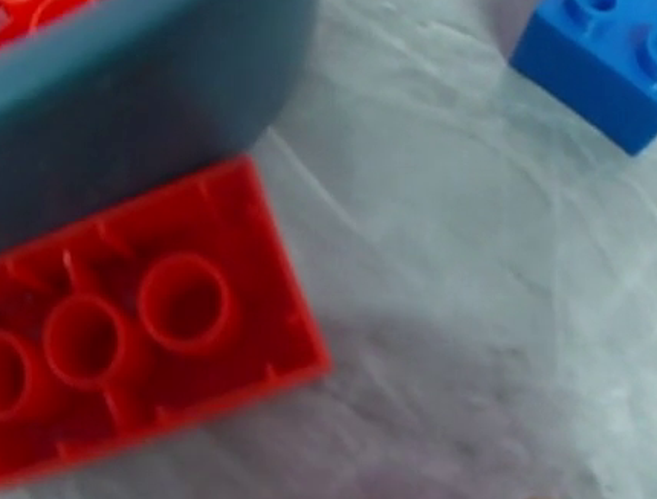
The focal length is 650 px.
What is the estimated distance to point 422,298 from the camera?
0.354 feet

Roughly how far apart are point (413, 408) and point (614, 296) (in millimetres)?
42

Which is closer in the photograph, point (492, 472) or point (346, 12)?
point (492, 472)

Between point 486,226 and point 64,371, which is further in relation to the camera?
point 486,226

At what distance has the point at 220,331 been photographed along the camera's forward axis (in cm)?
8.5

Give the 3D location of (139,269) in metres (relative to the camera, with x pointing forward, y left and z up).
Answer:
(0.098, 0.030, -0.003)

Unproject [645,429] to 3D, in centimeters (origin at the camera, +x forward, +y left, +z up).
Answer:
(10.1, -5.5, -3.3)

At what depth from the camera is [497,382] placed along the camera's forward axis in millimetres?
104

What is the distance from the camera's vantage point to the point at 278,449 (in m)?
0.102

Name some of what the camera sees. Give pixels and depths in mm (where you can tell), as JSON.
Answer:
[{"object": "large red brick", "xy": [109, 344]}, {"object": "eight-stud blue brick", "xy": [634, 9], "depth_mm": 101}]

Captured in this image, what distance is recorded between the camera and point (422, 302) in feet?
0.353

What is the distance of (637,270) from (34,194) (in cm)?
10.1

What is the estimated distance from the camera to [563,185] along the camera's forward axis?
0.113 m

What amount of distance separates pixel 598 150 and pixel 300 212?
0.058 metres

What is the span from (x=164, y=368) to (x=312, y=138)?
0.160 ft

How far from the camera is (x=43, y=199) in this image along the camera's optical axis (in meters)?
0.081

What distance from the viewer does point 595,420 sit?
102 mm

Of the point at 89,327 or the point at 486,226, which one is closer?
the point at 89,327
